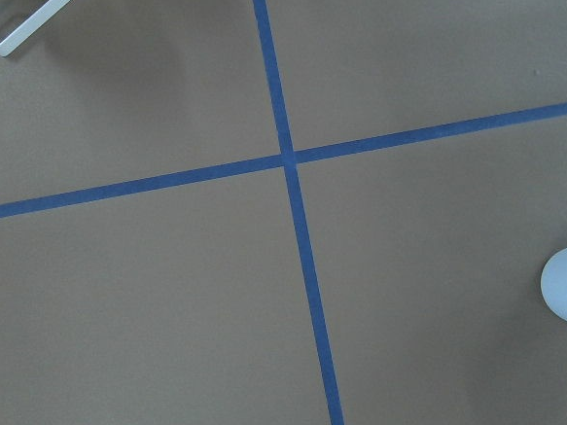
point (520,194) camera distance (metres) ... 0.35
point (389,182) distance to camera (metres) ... 0.35
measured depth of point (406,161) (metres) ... 0.35
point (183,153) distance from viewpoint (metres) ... 0.35
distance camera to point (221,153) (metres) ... 0.35
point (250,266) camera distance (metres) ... 0.35
